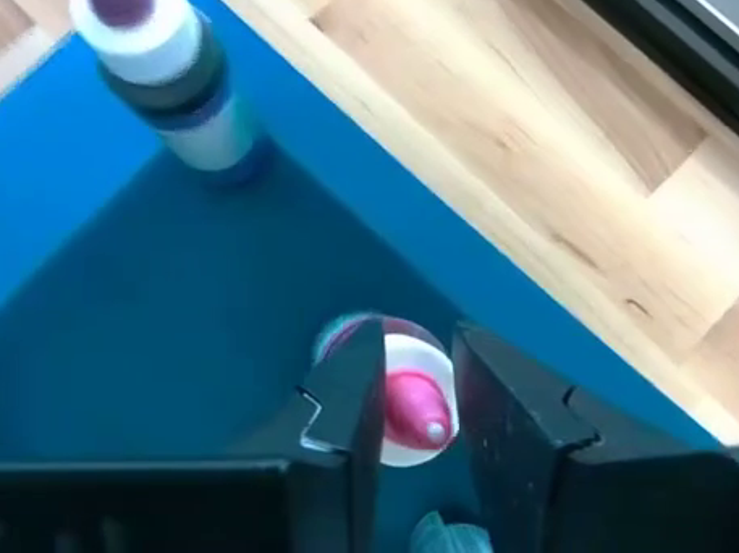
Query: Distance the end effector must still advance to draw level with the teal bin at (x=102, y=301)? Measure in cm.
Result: 9.4 cm
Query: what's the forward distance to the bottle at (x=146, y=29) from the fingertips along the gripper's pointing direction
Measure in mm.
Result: 44 mm
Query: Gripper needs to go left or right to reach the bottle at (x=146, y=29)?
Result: left
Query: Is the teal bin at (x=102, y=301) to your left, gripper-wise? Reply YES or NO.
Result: YES
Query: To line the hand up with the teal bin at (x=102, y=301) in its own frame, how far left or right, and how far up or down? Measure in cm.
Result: 12.2 cm to the left; 3.2 cm down
